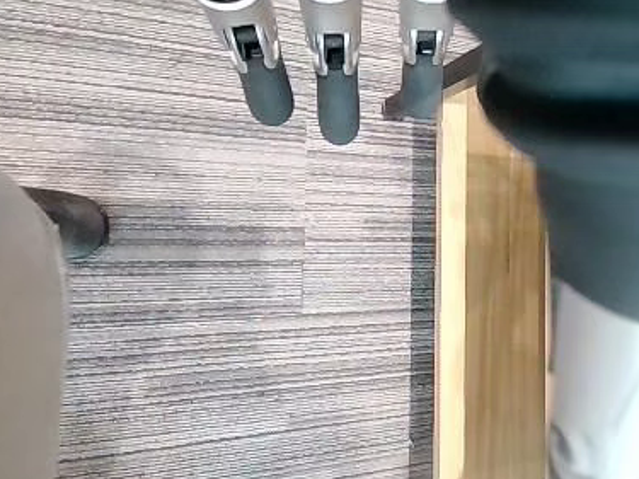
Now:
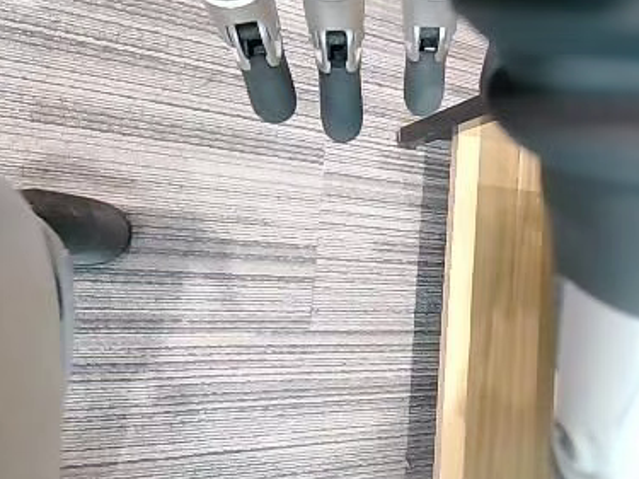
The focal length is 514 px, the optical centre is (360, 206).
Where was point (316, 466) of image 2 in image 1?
[316, 449]
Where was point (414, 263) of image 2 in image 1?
[408, 239]
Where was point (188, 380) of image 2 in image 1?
[178, 370]
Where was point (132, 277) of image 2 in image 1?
[112, 269]
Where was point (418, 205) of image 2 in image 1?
[408, 179]
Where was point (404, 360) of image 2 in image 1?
[402, 339]
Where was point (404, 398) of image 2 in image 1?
[404, 377]
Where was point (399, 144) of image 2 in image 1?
[385, 116]
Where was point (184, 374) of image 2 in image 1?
[174, 364]
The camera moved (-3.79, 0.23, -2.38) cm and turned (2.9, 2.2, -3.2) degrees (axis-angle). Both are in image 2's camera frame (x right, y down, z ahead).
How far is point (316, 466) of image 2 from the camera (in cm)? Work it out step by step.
In image 1: (316, 449)
Lens distortion: small
Corrected for the turn = (316, 449) rotated by (-2.9, -2.2, 3.2) degrees = (280, 479)
Shift in x = 280 − 316 = -36 px
Pixels from centre = 280 − 360 = -80 px
Depth = (focal length × move right − pixels from centre × move ahead) ÷ shift = (514 × (-3.79) − (-80) × (-2.38)) ÷ (-36) = (-1948.06 − 190.4) ÷ (-36) = -2138.46 ÷ (-36) = 59.4 cm
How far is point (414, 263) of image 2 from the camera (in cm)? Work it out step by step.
In image 1: (408, 239)
Lens distortion: small
Corrected for the turn = (408, 239) rotated by (-2.9, -2.2, 3.2) degrees = (386, 267)
Shift in x = 386 − 414 = -28 px
Pixels from centre = 386 − 360 = 26 px
Depth = (focal length × move right − pixels from centre × move ahead) ÷ shift = (514 × (-3.79) − 26 × (-2.38)) ÷ (-28) = (-1948.06 − (-61.88)) ÷ (-28) = -1886.18 ÷ (-28) = 67.4 cm
